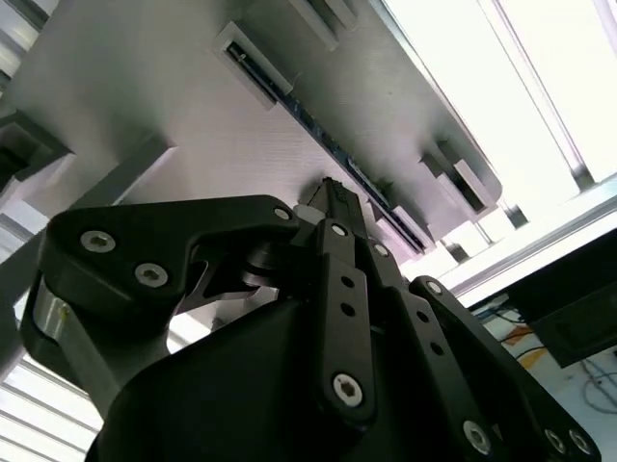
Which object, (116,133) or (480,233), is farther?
(480,233)

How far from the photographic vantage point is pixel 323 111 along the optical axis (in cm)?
18.9

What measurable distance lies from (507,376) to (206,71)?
0.171 meters

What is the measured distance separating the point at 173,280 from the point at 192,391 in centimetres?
2.4

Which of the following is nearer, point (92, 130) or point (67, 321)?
point (67, 321)

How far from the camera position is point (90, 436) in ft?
1.187

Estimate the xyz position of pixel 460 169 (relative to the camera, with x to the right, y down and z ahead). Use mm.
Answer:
(71, -27, 177)

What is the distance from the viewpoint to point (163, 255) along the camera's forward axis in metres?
0.081

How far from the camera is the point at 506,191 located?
21.6cm

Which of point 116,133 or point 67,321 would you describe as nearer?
point 67,321

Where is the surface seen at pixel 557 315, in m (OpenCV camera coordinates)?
(0.575, 0.201, 0.868)

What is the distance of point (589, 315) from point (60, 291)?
1.069m

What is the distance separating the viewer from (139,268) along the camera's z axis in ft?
0.247

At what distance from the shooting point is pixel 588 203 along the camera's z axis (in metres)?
0.219

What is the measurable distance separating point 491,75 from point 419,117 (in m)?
0.038

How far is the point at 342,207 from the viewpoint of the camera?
147 millimetres

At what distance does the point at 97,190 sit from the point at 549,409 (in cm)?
15.9

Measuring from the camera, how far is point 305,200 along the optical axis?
0.214 metres

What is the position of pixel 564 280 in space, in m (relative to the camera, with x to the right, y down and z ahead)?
(0.623, 0.128, 0.916)

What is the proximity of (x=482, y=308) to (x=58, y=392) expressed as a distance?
1027mm

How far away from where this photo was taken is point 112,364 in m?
0.068

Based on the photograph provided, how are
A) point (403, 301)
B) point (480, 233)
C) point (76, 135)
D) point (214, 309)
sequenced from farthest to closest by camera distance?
1. point (214, 309)
2. point (480, 233)
3. point (76, 135)
4. point (403, 301)

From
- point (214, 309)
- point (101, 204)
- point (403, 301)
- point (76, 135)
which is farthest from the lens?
point (214, 309)
